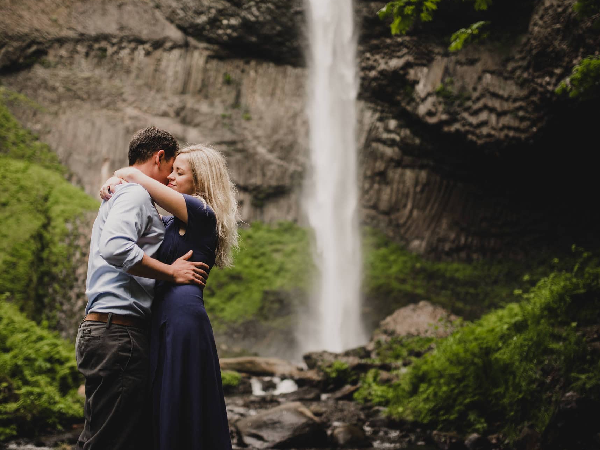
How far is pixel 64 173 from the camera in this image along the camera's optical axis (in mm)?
19481

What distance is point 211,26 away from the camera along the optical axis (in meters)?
24.5

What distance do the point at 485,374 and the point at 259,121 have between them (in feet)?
68.8

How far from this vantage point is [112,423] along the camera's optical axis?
2.34m

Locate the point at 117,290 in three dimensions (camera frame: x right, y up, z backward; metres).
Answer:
(-1.02, -0.37, -2.60)

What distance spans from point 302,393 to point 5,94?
60.9 ft

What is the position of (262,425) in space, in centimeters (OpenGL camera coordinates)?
(-56, -295, -685)

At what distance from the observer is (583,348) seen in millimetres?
5884

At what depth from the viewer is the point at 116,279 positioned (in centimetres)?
262

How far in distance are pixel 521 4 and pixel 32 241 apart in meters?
21.4

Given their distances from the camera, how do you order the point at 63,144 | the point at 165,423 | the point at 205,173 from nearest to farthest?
1. the point at 165,423
2. the point at 205,173
3. the point at 63,144

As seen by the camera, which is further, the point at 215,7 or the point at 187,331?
the point at 215,7

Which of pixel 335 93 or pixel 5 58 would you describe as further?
pixel 335 93

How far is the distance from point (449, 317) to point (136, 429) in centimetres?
1617

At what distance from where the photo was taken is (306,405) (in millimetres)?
9422

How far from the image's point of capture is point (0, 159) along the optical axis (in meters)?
15.6

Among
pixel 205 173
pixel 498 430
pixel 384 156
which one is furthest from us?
pixel 384 156

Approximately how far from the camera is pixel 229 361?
1470 centimetres

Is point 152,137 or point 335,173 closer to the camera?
point 152,137

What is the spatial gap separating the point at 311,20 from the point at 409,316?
16169 mm

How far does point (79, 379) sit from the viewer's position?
8.25 metres

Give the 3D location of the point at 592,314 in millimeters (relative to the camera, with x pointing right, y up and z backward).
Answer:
(4203, -1294, -6786)

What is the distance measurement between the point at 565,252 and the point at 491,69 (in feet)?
31.7
